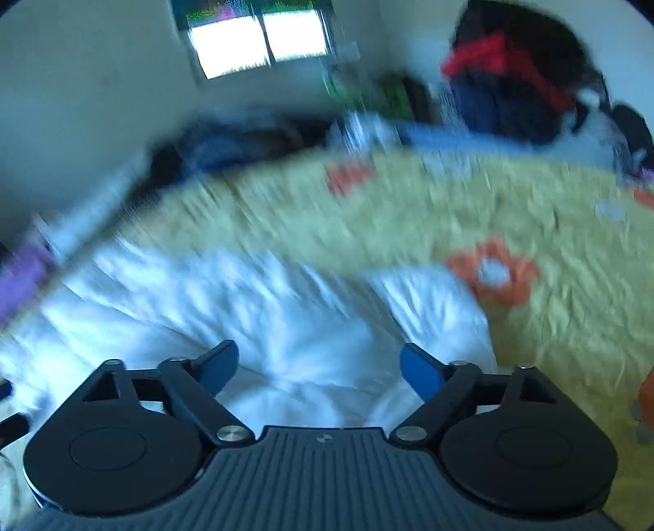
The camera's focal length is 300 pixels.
Prompt: How far does the spot at pixel column 216, row 229 lie from the point of view of this shot (millimetres)?
Response: 451

Prompt: How far does the spot at pixel column 137, row 110 lie from the point of view of this shot (millimetres)?
Response: 1478

Prompt: How far does the spot at pixel column 183, row 378 lie from the point of view of this shot (millimetres)?
Response: 77

Prompt: How far does the spot at pixel column 408, row 275 lie from the point of view of this shot (millimetres)?
Response: 246

Prompt: How far does the spot at pixel column 91, row 274 lie from the point of view of this shot (millimetres)?
Response: 345

Prompt: How far does the spot at pixel column 333, row 215 lie from the point of view of this shot (millimetres)?
Response: 414

Prompt: I want to know how far the spot at pixel column 452, row 190 is from the camera. Answer in millimetres.
Response: 406

Prompt: Tell me the distance between the spot at pixel column 183, row 378 and the spot at pixel column 333, row 215. Answer in millimetres.
Response: 359

